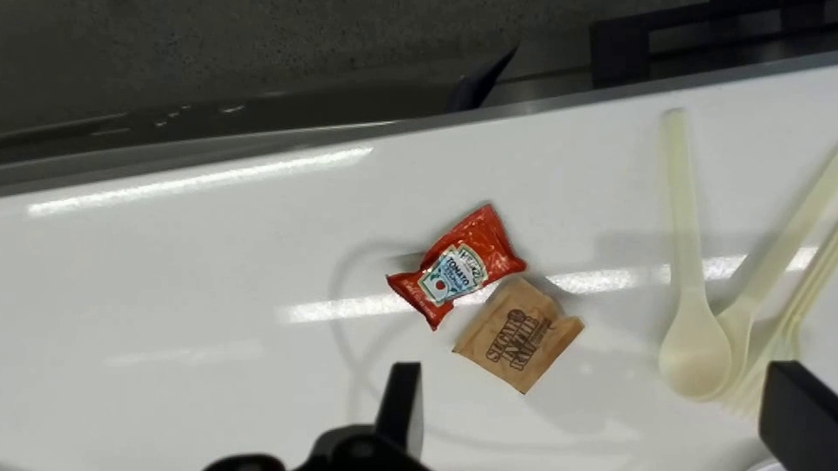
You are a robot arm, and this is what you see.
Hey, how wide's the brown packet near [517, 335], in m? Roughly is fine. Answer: 0.05 meters
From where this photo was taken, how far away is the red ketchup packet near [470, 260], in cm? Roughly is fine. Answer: 32 centimeters
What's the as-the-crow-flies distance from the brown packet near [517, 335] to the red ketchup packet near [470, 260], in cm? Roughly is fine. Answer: 5 centimeters
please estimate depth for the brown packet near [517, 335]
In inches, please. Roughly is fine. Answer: 13 inches
